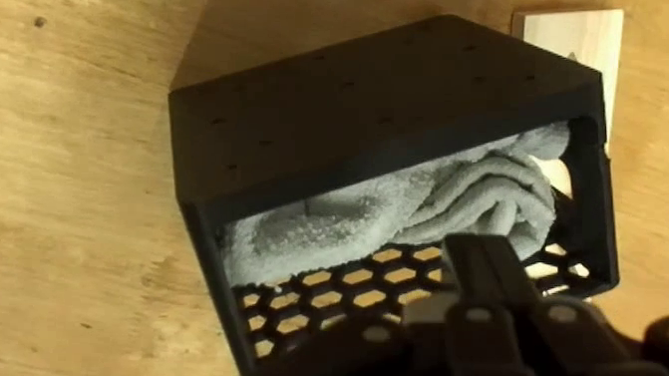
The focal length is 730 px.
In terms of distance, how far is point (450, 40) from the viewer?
0.296 metres

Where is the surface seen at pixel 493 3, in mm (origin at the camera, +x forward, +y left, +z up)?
(344, -75, 87)

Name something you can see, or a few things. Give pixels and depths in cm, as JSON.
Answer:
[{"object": "grey-white towel", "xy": [493, 203], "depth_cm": 25.6}]

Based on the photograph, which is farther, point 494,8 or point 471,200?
point 494,8

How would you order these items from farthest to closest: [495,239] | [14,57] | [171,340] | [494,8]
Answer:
[171,340] > [494,8] > [14,57] > [495,239]

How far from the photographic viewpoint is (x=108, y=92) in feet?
1.047

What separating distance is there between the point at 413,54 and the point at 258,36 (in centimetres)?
7.5

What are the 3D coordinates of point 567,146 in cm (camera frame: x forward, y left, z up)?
(24.2, -7.7, 1.4)

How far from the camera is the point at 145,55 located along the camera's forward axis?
12.48 inches

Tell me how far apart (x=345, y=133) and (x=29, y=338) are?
8.47 inches

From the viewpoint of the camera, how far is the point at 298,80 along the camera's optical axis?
0.294 meters

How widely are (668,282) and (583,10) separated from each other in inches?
7.13

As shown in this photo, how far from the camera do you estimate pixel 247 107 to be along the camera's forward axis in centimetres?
27.7

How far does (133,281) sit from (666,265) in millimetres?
302

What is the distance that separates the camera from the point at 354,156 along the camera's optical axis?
212 millimetres

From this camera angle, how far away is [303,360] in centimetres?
11.2

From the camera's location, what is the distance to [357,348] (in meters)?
0.115

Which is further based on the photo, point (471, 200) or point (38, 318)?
point (38, 318)
